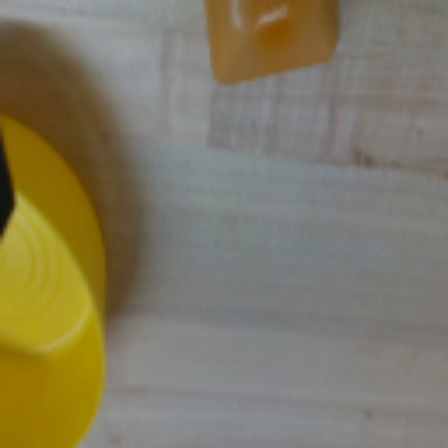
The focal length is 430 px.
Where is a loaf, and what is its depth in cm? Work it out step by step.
Position in the image: (271, 36)
Endpoints: (211, 42), (334, 42)
Apparent size = 334 - 211 = 123 px
Physical size ≈ 4.2 cm
Depth = focal length · physical size / apparent size = 430 · 4.2 / 123 = 14.7 cm
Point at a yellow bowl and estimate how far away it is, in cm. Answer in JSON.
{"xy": [43, 281], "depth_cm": 20.6}
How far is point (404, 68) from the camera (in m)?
0.168
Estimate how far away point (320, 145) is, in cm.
18.0
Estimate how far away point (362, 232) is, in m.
0.195
